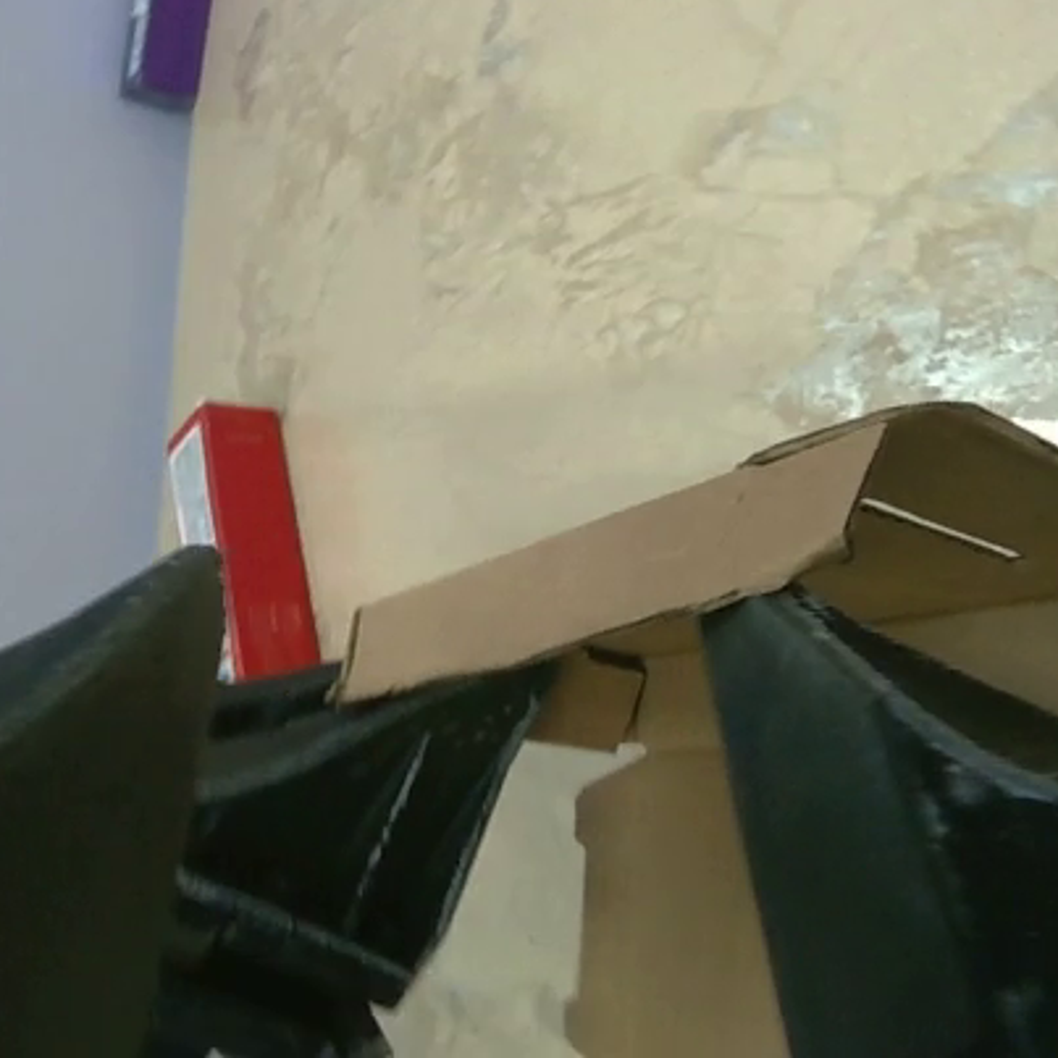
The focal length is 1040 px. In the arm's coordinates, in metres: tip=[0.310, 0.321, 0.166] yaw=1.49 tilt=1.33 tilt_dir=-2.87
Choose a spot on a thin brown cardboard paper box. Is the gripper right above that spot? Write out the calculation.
Thin brown cardboard paper box: pixel (1043, 573)
Spot straight below the gripper: (591, 581)
Offset right in the picture ≈ 0.030 m
Offset up in the picture ≈ 0.004 m
Picture right, in the arm's axes = (cos(yaw), sin(yaw)) = (cos(1.49), sin(1.49)) = (0.081, 0.997)
Picture up, in the arm's axes = (-sin(yaw), cos(yaw)) = (-0.997, 0.081)
Move = offset right · picture right + offset up · picture up = 0.030 · (0.081, 0.997) + 0.004 · (-0.997, 0.081) = (-0.002, 0.030) m
Target = tip + move = (0.310, 0.321) + (-0.002, 0.030) = (0.308, 0.351) m
Distance to move = √((-0.002)² + 0.030²) = 0.030 m
Lined up (within 0.02 m)? 0.030 ≥ 0.02, so no
